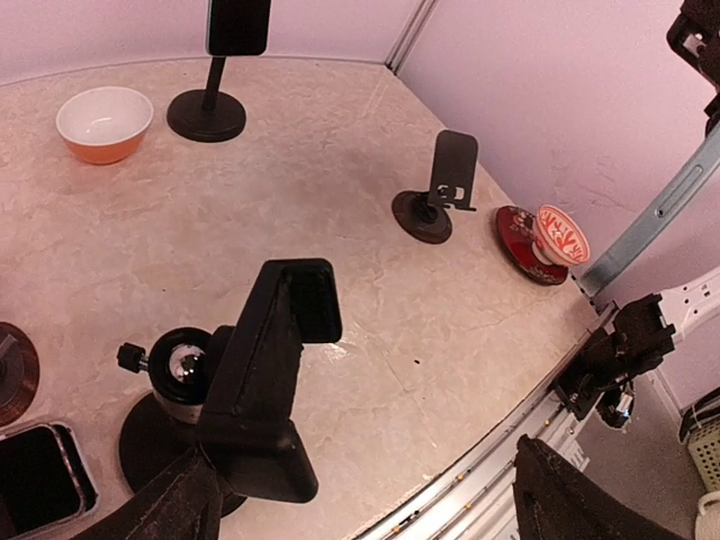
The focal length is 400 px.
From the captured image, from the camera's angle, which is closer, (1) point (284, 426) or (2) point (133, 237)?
(1) point (284, 426)

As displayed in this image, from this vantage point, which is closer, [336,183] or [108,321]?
[108,321]

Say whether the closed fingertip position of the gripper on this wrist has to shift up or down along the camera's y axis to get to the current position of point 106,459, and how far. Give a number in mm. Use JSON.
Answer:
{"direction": "down", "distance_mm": 94}

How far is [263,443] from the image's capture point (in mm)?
78

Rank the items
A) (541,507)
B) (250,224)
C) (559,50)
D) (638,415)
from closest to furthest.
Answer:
(541,507)
(250,224)
(638,415)
(559,50)

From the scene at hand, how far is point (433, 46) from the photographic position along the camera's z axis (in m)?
0.806

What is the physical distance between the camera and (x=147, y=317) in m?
0.318

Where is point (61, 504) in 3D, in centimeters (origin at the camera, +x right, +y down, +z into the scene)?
(-21.0, 16.4, 18.7)

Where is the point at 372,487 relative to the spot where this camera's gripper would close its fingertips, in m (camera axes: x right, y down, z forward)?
(0.009, 0.138, 0.217)

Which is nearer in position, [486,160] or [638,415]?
[638,415]

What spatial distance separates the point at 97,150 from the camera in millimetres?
339

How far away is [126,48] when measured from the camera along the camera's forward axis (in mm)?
508

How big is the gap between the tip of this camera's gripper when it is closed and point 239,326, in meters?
0.051

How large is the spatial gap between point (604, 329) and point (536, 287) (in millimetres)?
172

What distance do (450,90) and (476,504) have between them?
796mm

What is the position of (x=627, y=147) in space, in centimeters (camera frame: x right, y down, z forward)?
(46.2, -21.3, 56.2)

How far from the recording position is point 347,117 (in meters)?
0.631

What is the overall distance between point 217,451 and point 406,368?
33.3 centimetres

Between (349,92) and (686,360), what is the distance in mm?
807

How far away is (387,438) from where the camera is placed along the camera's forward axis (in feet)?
1.132

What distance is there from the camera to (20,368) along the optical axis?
0.232 meters

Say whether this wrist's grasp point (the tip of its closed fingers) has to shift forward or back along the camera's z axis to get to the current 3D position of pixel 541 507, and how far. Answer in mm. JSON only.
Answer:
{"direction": "back", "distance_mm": 18}

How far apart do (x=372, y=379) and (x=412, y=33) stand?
0.805 meters

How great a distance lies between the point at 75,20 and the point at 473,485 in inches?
31.75

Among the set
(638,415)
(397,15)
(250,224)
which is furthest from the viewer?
(397,15)

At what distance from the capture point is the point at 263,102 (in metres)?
0.569

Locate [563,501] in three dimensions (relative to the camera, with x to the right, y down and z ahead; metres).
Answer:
(0.042, 0.048, 0.066)
